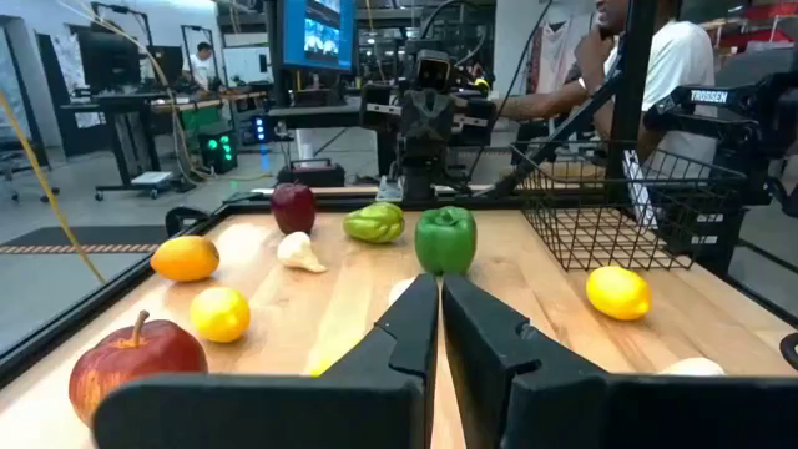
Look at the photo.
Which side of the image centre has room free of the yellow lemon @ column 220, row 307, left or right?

right

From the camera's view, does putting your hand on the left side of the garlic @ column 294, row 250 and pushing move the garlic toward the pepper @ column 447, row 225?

yes

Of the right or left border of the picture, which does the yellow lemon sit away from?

right

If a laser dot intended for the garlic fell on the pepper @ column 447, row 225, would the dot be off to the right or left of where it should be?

right

